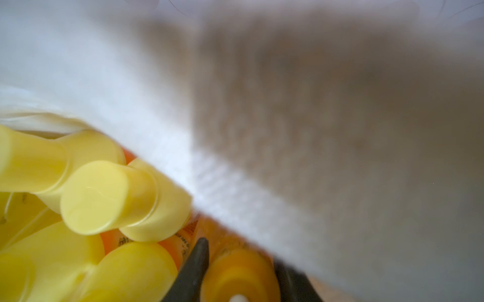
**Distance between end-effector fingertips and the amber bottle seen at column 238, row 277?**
31 mm

